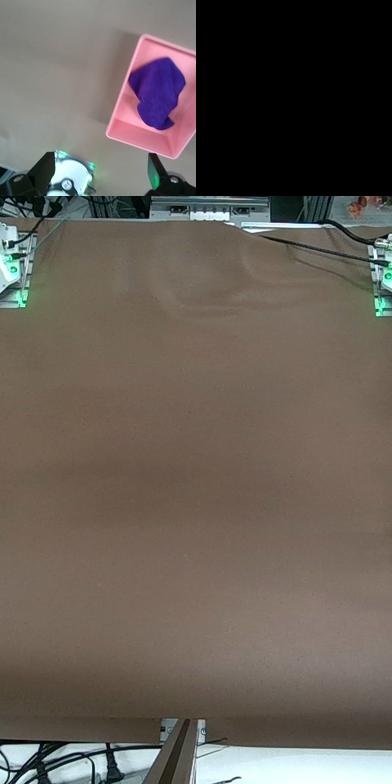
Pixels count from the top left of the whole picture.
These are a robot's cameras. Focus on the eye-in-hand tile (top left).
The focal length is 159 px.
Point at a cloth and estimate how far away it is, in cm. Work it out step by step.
Location: (157, 98)
Endpoints: (139, 101), (184, 86)
Span in pixels = √((184 - 139)² + (101 - 86)²) = 47 px
Real span ≈ 14.5 cm
Distance from the camera = focal length × real span / span in pixels = 159 × 14.5 / 47 = 49.1 cm
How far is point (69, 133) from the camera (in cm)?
66.0
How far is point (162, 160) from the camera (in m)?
0.647
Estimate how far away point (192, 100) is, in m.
0.511
